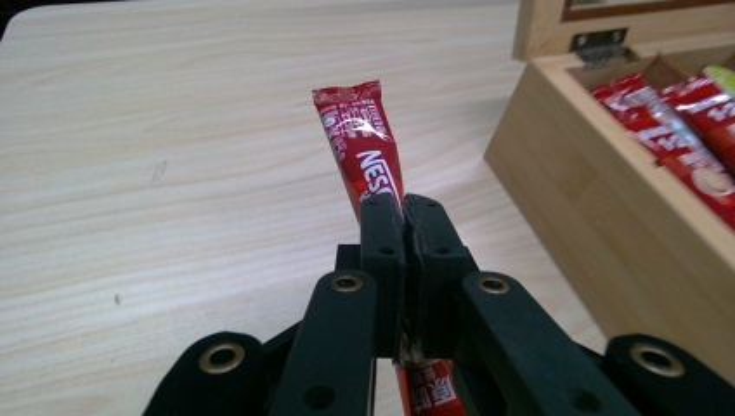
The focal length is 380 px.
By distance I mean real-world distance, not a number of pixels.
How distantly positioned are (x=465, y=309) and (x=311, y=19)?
340 millimetres

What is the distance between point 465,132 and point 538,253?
0.331ft

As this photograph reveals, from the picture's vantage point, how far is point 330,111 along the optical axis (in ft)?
0.45

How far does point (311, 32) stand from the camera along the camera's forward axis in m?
0.33

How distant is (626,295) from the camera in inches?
6.64

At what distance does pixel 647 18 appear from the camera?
0.20 m

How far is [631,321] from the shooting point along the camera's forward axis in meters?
0.17

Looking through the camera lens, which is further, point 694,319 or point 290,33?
point 290,33

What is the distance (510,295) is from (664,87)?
0.690ft

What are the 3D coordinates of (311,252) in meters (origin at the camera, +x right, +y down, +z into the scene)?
(-0.030, 0.023, 0.201)

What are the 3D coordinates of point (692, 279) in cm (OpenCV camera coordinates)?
(12.2, 2.7, 14.0)

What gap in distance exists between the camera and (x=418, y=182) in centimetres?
23.7

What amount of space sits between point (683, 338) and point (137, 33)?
404 millimetres

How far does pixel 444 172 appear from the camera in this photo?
9.58 inches

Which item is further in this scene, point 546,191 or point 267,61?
point 267,61

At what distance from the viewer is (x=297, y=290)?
188mm

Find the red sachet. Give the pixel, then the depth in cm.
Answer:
(364,144), 12.7 cm
